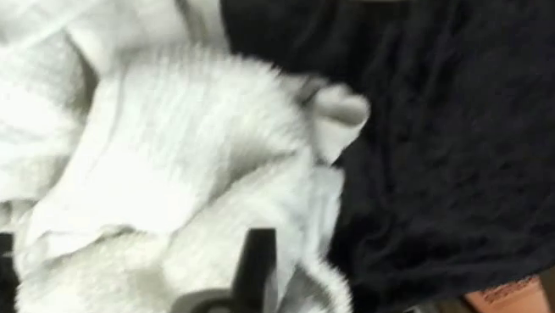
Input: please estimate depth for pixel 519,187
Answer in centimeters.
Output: About 34.6 cm
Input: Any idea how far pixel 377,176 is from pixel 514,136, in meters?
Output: About 0.076 m
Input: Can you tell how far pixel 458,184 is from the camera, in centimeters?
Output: About 34.5 cm
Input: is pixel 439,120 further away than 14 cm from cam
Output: Yes
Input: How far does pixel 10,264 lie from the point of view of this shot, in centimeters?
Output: About 38.6 cm
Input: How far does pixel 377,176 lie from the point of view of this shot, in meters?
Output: About 0.333 m
